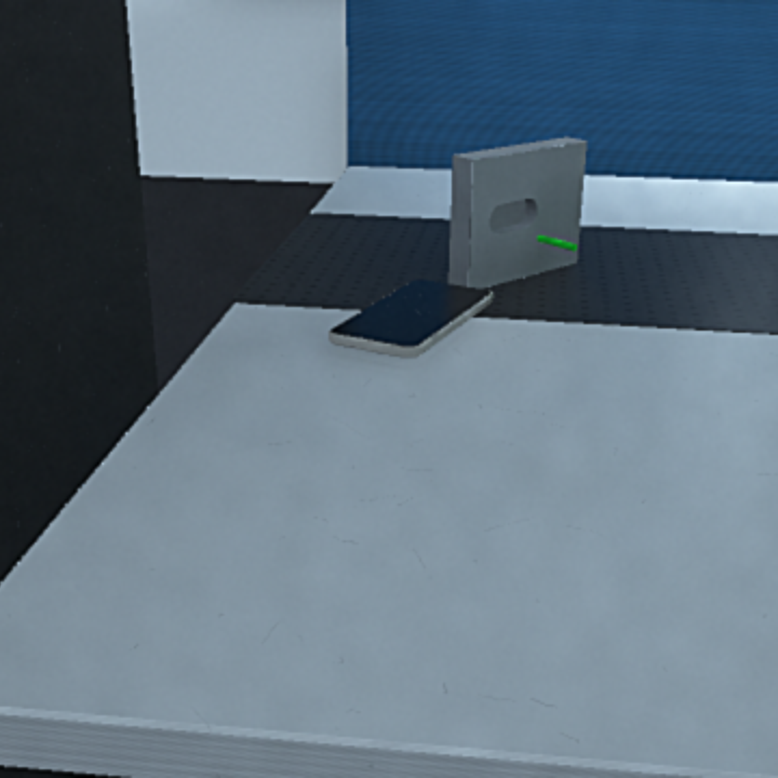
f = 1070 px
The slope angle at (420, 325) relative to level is 0 degrees.
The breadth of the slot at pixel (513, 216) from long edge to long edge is 2.5 cm.
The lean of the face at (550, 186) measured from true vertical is 0 degrees.
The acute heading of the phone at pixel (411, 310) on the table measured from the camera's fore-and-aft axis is 27 degrees.
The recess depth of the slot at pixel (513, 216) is 1.2 cm.
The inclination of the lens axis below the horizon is 23 degrees.
